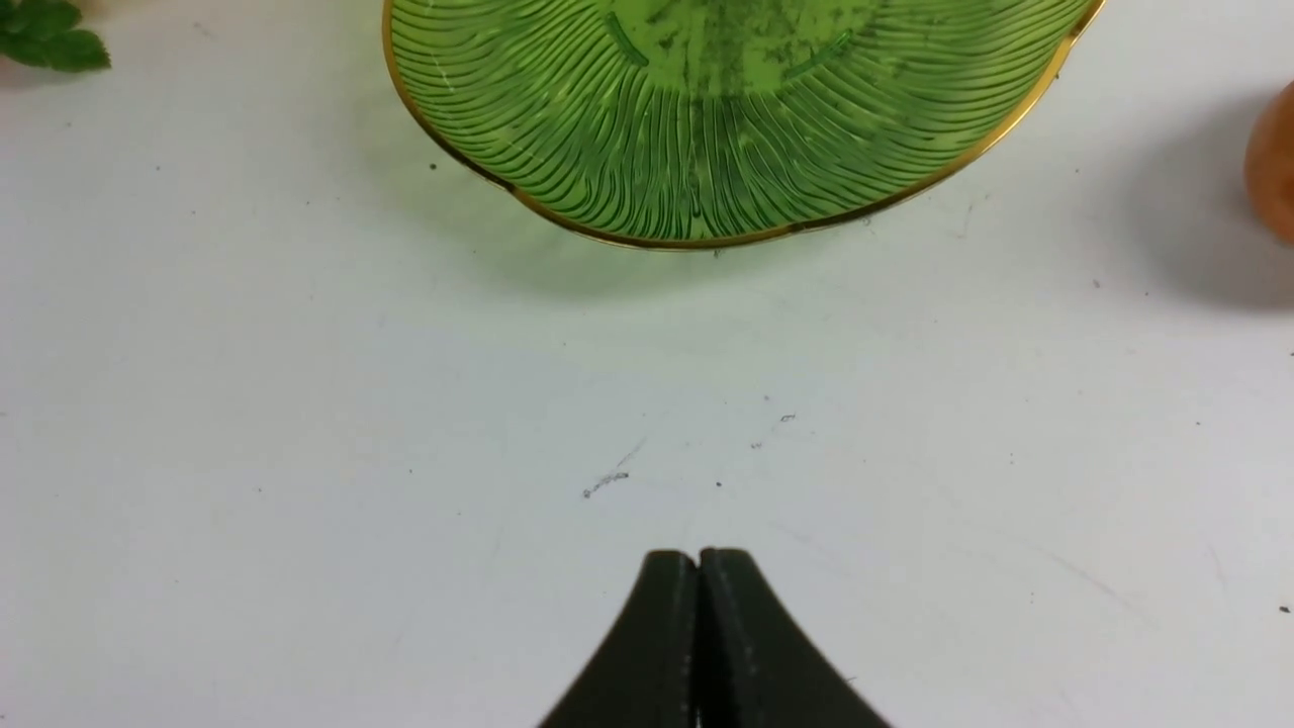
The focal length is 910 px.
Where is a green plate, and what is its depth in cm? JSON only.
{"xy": [567, 152], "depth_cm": 32.5}
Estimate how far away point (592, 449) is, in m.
0.31
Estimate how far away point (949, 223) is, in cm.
30.0
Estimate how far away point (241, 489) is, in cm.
33.6
